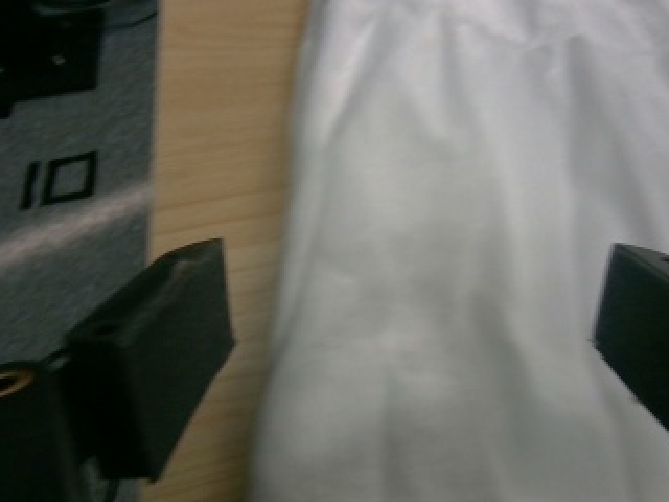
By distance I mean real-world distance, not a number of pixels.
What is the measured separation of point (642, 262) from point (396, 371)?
0.242 ft

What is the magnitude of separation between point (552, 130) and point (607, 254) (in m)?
0.056

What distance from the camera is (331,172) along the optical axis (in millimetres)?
167

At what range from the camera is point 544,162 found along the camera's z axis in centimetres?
16.5

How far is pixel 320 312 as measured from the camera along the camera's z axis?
0.143 m

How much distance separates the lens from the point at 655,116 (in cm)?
17.2

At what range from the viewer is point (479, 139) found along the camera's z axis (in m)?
0.170

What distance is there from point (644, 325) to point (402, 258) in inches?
3.18

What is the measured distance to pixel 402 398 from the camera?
0.422 ft

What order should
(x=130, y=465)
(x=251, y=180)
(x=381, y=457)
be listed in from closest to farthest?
(x=130, y=465) < (x=381, y=457) < (x=251, y=180)

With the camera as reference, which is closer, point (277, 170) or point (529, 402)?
point (529, 402)

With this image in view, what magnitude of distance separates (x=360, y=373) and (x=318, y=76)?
0.406ft

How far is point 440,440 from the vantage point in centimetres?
12.2

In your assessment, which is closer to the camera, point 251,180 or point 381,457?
point 381,457

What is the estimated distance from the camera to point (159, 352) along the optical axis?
72mm

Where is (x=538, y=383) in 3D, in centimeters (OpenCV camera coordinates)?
(5.9, 3.8, 12.6)

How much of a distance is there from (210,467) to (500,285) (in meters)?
0.101

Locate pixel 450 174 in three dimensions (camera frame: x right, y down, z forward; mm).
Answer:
(43, -28, 164)

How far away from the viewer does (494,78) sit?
0.184 meters

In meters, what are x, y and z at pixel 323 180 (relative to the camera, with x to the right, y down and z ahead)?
(-0.004, -0.025, 0.165)

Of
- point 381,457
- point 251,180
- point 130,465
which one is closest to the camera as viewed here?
point 130,465

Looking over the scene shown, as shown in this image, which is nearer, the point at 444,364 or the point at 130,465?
the point at 130,465

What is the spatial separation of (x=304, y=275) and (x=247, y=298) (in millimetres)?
20
